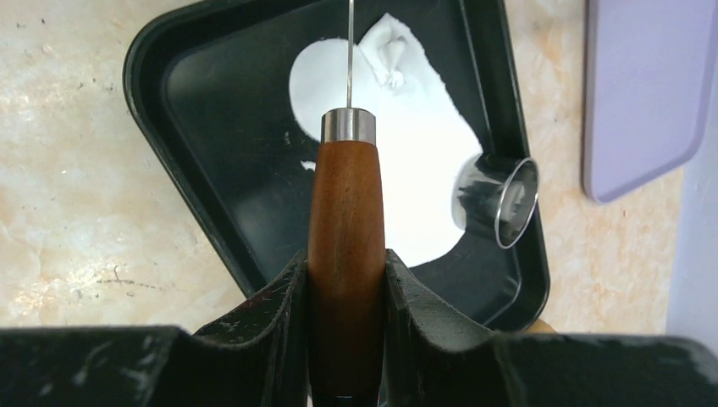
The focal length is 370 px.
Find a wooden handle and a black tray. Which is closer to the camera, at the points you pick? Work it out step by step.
Wooden handle: pixel (347, 248), depth ≈ 10.8 cm
Black tray: pixel (212, 54), depth ≈ 19.8 cm
Compare the depths: 10.8 < 19.8
Closer: wooden handle
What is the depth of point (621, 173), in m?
0.40
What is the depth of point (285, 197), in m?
0.24
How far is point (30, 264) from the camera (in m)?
0.18
